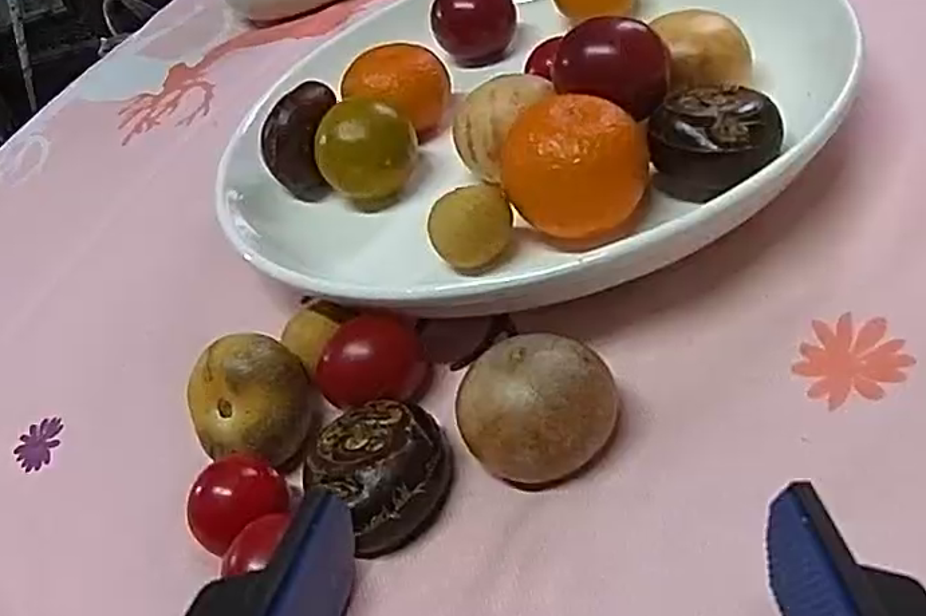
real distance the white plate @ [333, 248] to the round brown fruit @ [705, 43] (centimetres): 15.6
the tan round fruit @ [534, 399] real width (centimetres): 4.0
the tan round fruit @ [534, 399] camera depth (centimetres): 19.8
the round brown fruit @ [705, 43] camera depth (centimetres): 28.7
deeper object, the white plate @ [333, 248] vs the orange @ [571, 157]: white plate
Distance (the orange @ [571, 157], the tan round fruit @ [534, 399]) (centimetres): 8.0
